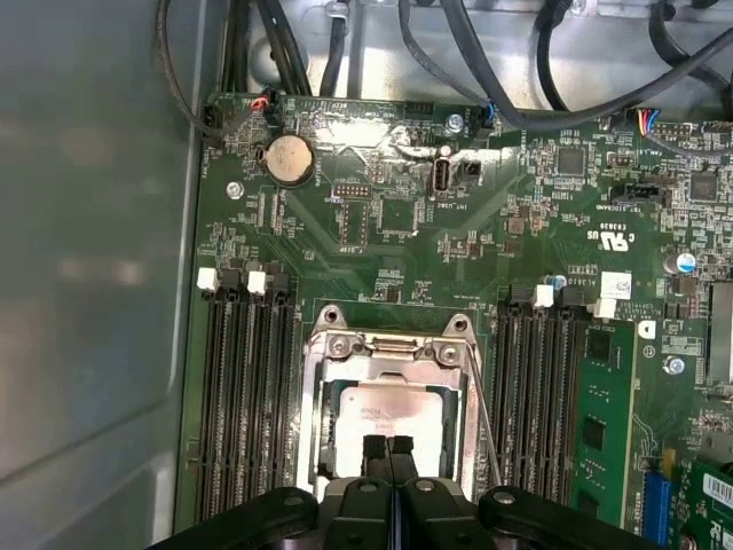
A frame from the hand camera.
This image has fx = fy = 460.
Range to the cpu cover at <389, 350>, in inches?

7.5 in

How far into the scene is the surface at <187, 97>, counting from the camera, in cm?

18.6 cm

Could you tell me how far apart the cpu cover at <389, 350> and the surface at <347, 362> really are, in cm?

1.8 cm

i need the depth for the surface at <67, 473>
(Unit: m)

0.128 m

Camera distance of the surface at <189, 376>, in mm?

197 mm

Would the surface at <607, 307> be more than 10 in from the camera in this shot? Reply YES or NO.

NO

